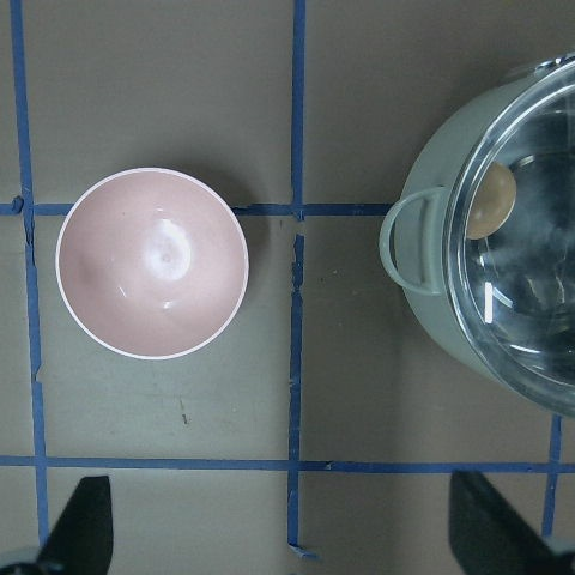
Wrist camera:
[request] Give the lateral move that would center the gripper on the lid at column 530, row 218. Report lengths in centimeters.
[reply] Right 22.4 cm.
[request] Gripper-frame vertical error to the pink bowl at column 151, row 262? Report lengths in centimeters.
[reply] Up 4.6 cm.
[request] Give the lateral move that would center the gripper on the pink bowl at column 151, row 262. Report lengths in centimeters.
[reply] Left 8.4 cm.
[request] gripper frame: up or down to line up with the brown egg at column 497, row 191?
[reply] Up.
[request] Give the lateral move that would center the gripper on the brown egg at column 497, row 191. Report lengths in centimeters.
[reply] Right 18.1 cm.
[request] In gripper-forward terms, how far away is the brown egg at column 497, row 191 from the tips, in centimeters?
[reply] 25.7 cm.
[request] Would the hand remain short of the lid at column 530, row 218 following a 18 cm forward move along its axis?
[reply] Yes.
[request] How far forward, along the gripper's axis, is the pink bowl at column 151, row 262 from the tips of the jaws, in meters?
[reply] 0.333 m.
